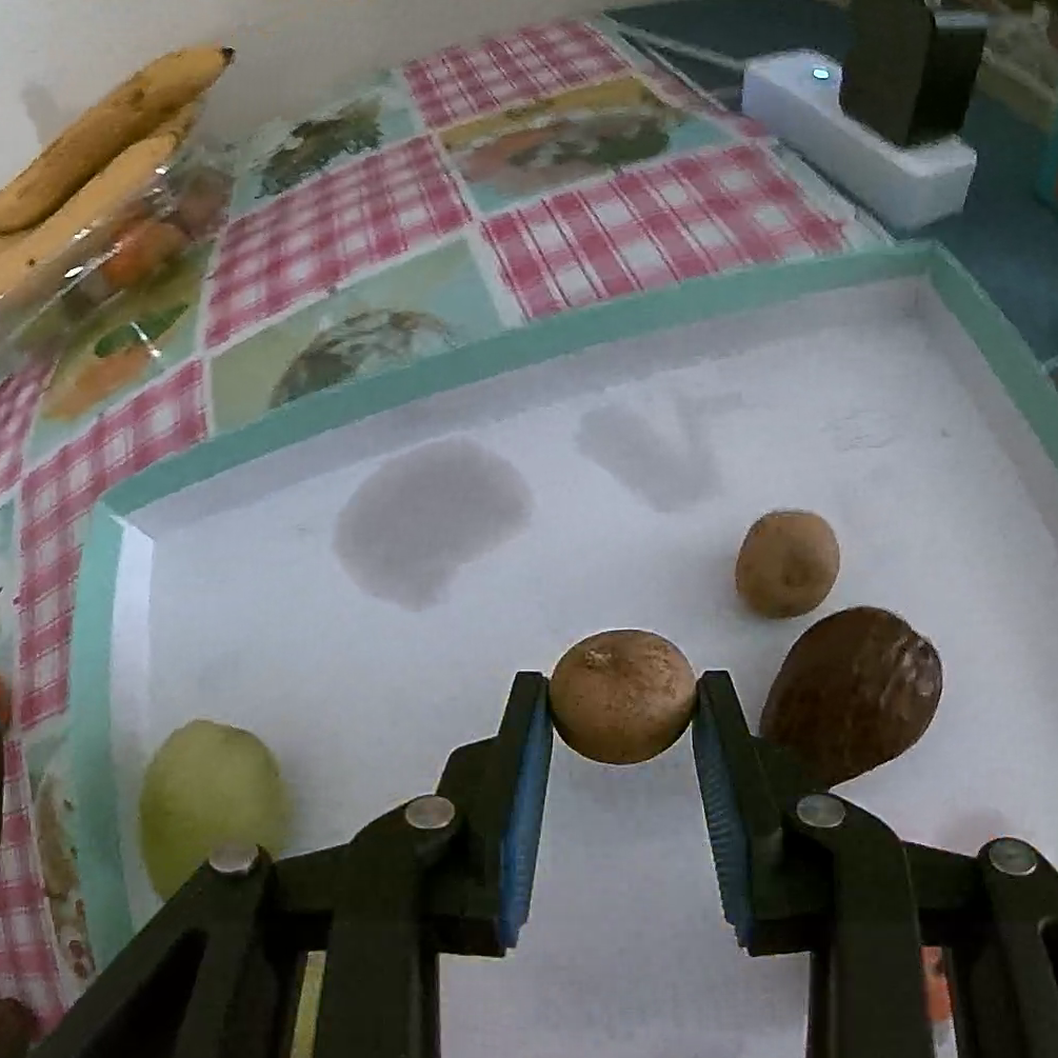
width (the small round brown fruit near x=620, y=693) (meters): 0.025
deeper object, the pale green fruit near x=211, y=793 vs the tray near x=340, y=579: tray
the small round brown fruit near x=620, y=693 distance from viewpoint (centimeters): 10.4
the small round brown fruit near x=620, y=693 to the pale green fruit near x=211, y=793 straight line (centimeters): 9.9
